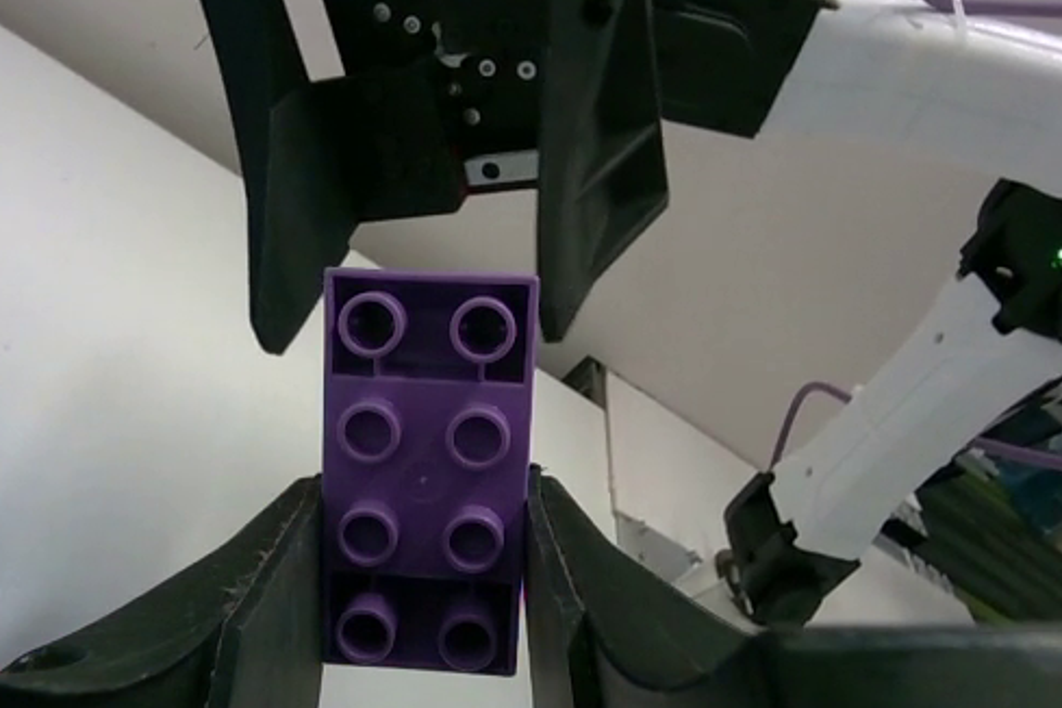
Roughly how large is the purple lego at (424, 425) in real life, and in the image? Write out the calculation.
Real span ≈ 5.9 cm
Opposite edges: (413, 665), (432, 275)
Span in the image = √((432 - 413)² + (665 - 275)²) = 390 px
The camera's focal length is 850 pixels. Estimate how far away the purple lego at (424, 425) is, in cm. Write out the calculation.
Depth = focal length × real span / span in the image = 850 × 5.9 / 390 = 12.9 cm
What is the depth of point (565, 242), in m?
0.208
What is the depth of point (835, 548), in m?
0.545
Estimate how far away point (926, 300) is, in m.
0.809
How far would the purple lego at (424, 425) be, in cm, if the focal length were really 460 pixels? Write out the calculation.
Depth = focal length × real span / span in the image = 460 × 5.9 / 390 = 7.0 cm
